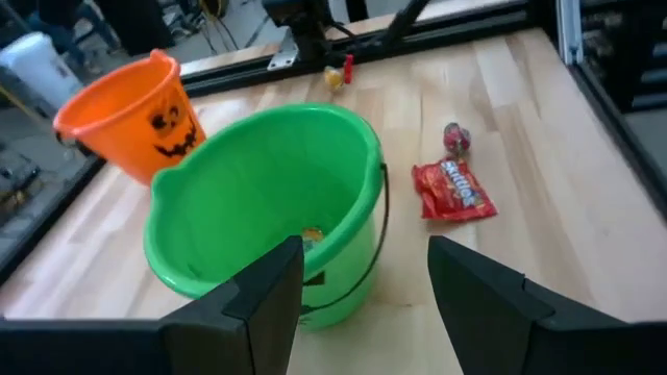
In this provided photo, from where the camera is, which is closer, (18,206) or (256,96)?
(256,96)

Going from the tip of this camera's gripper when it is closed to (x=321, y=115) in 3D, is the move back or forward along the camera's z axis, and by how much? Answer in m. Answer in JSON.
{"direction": "forward", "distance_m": 0.157}

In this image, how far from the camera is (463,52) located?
50.2 cm

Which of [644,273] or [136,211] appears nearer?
[644,273]

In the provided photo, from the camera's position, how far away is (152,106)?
0.39 meters

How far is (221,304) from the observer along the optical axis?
63mm

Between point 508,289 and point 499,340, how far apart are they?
1.0 centimetres

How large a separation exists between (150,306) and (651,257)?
444 millimetres

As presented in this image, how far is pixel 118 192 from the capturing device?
512 millimetres

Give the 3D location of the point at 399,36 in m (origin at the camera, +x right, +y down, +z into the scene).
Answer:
(0.100, -0.243, 0.531)

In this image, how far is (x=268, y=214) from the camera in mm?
322

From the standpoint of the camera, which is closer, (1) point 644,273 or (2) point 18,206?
(1) point 644,273

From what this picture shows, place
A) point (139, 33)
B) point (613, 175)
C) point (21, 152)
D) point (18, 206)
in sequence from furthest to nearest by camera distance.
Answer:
1. point (139, 33)
2. point (21, 152)
3. point (18, 206)
4. point (613, 175)

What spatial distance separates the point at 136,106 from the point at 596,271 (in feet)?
1.52

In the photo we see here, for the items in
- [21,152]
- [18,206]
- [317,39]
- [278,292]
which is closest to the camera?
[278,292]

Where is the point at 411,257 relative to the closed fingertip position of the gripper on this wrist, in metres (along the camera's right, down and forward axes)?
(0.057, 0.041, 0.193)

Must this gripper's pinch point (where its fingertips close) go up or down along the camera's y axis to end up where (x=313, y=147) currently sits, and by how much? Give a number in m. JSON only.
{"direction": "up", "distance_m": 0.057}

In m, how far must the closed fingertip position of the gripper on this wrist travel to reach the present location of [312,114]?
0.18

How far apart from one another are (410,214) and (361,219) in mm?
165

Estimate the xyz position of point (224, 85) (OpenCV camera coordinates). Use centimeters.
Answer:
(-21.3, -20.0, 64.2)

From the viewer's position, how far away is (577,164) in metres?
0.32

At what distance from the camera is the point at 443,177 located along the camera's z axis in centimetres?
33.4

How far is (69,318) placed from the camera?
0.37 metres

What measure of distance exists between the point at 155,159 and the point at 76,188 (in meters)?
0.22

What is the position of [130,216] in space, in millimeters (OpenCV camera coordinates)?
(-284, 35, 463)

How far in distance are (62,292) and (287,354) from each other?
0.45 metres

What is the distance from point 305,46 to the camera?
56.7cm
